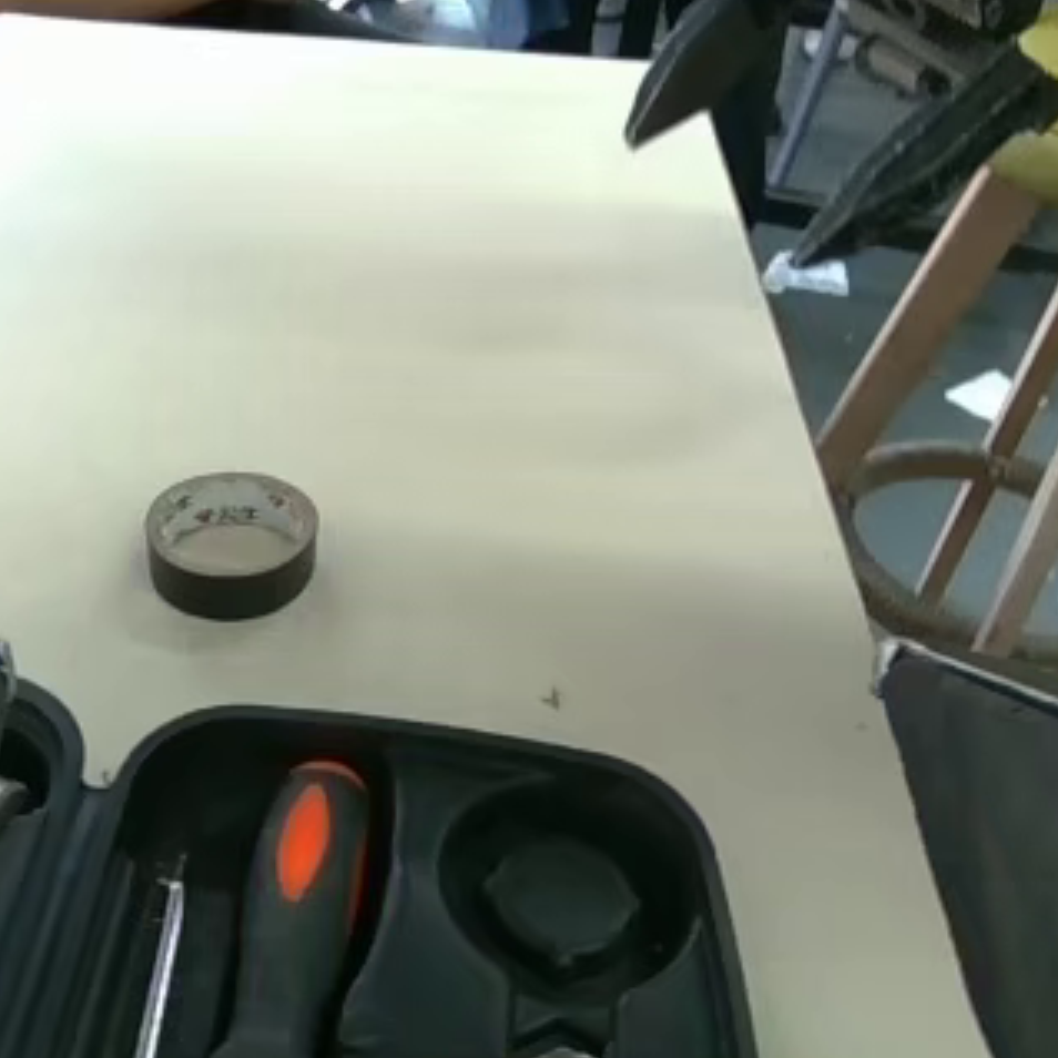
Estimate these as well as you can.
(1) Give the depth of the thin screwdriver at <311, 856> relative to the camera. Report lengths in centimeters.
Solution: Approximately 28.1 centimeters.
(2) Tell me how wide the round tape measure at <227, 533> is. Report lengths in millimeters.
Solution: Something like 45 millimeters.
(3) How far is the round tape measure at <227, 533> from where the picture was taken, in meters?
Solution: 0.368 meters from the camera.
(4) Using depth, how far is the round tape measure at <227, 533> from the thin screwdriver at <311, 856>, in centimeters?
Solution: The distance is about 11.7 centimeters.
